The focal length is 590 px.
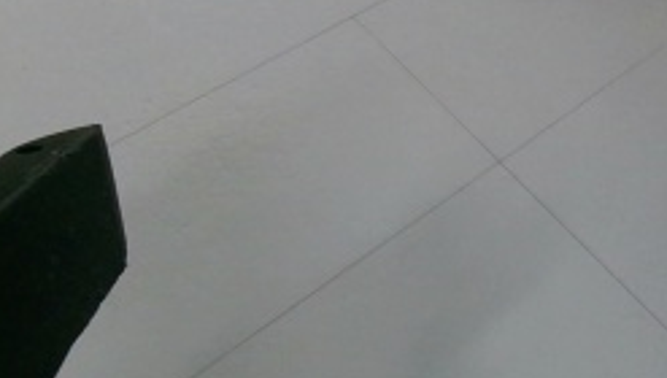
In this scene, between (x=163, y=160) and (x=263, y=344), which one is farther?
(x=163, y=160)

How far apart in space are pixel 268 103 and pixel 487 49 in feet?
0.310

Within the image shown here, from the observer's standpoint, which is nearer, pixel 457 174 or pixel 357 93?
pixel 457 174

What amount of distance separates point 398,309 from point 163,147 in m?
0.107

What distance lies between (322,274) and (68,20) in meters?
0.160

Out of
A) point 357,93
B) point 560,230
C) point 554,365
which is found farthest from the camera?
point 357,93

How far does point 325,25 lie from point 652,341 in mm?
176

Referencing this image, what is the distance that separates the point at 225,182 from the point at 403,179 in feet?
0.213

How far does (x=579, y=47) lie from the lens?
9.60 inches

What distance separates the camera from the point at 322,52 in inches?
9.68

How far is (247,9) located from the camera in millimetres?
260

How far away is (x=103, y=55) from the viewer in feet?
0.814

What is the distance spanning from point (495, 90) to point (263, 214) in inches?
4.15

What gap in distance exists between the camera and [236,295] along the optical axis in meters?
0.195

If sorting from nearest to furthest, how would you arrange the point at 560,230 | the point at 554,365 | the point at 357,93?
the point at 554,365
the point at 560,230
the point at 357,93

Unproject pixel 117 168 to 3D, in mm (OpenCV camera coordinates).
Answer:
(-79, -7, 221)

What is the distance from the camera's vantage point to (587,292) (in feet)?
0.626

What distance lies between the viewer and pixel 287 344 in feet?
0.611

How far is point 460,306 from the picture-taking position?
0.190 metres

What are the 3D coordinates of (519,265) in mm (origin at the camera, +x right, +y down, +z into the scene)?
(64, 26, 197)

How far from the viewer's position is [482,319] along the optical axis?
0.616 ft

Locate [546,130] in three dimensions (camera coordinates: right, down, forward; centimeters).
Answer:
(8.3, -2.3, 22.3)

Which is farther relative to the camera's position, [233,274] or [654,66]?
[654,66]
